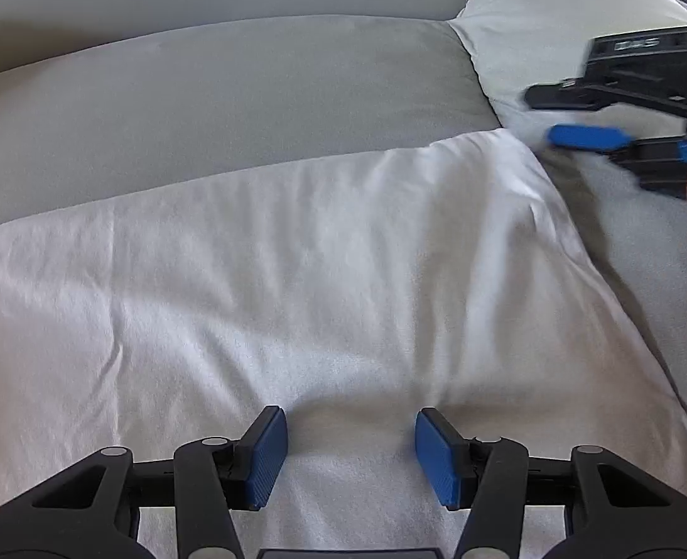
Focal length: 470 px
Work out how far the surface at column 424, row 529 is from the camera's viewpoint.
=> 5.0 in
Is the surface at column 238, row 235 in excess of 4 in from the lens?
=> Yes
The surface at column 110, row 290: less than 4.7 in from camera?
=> No
